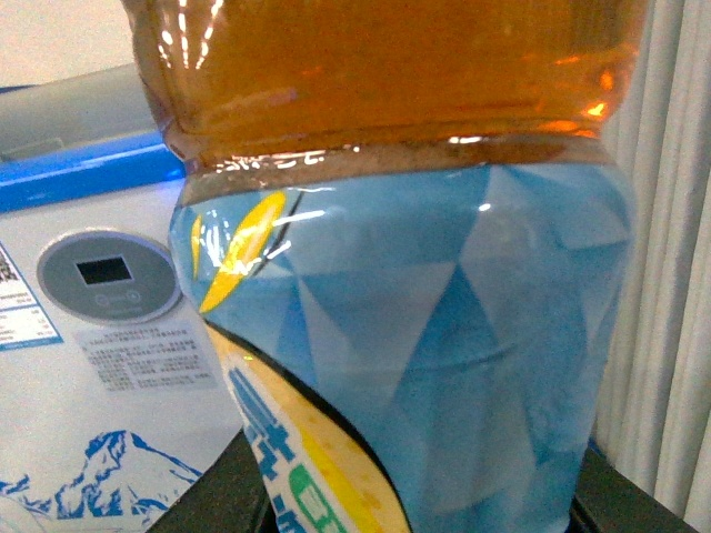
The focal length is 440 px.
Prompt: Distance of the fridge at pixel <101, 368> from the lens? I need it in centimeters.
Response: 31.6

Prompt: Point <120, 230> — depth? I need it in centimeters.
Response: 25.8

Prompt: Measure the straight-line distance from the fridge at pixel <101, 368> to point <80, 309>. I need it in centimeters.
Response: 5.4

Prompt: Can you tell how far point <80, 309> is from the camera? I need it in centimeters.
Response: 28.5

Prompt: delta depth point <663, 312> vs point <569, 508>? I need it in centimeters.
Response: 35.6

